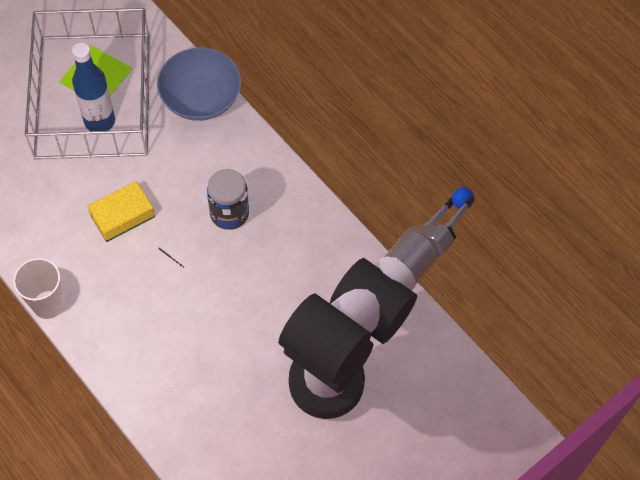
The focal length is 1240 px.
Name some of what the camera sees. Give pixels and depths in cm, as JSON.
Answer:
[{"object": "bottle", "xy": [91, 91], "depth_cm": 223.3}, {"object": "sponge", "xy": [121, 211], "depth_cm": 224.2}]

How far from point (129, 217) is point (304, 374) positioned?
437mm

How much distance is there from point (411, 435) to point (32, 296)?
705mm

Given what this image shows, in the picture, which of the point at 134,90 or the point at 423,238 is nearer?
the point at 423,238

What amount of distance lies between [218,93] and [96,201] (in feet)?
1.092

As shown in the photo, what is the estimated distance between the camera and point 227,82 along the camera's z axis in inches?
94.24

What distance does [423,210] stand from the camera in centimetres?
328.0

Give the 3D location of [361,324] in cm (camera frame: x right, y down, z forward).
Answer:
(6.5, 13.3, 194.9)

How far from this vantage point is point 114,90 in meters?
2.401

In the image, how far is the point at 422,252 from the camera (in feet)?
6.820

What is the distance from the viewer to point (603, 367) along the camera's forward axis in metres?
3.093

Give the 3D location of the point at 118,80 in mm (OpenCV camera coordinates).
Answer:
(-391, -309, 2410)

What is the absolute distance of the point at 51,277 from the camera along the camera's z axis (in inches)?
85.16

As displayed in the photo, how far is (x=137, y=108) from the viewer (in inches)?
93.91

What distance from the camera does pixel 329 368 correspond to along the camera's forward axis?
6.185 ft

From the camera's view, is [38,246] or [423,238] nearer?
[423,238]

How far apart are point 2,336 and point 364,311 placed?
56.49 inches

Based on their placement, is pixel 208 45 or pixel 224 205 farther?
pixel 208 45
